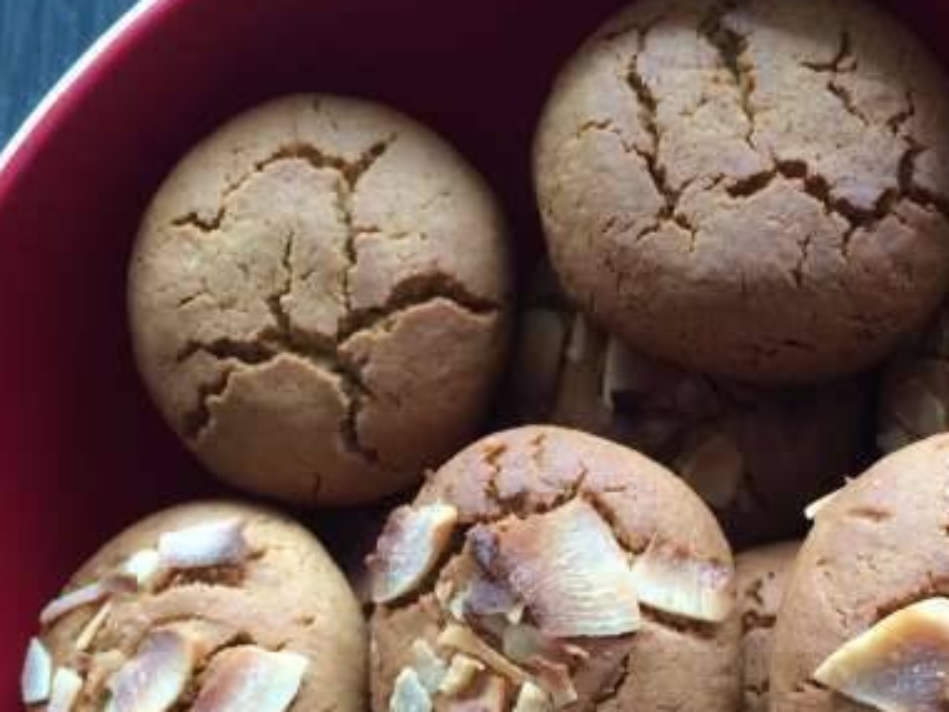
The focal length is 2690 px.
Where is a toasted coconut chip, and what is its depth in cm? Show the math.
Location: (563, 570)
Edge pixels: (480, 525), (638, 618)
Apparent size = sqrt((638 - 480)^2 + (618 - 525)^2) = 183 px
Physical size ≈ 2.1 cm
Depth = focal length * physical size / apparent size = 2690 * 2.1 / 183 = 30.9 cm
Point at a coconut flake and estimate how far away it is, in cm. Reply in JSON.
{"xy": [902, 660], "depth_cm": 29.1}
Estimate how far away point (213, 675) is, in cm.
31.7
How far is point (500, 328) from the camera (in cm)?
33.5
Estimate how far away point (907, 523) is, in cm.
29.8
